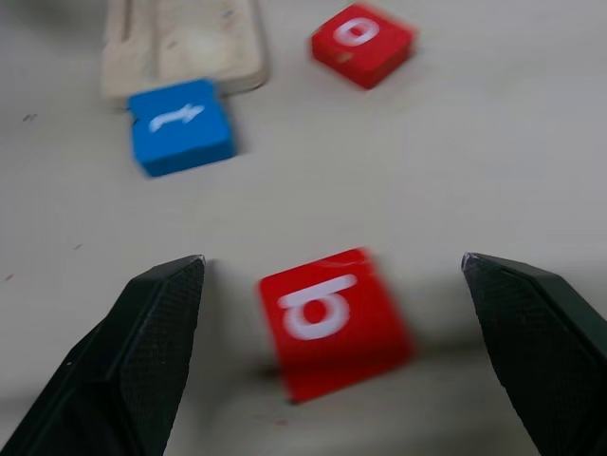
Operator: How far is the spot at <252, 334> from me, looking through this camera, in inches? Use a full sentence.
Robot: The camera is separated from the spot at <252, 334> by 3.8 in.
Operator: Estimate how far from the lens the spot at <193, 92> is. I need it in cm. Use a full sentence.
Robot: The depth of the spot at <193, 92> is 12.9 cm.
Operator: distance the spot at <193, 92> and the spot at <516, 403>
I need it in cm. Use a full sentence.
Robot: Measured point to point, the spot at <193, 92> and the spot at <516, 403> are 12.7 cm apart.
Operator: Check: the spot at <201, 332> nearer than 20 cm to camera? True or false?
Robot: true
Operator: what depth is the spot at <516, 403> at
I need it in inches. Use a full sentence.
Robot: The distance between the lens and the spot at <516, 403> is 3.0 in.
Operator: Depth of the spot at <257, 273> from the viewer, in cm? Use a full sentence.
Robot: The spot at <257, 273> sits 10.5 cm from the camera.
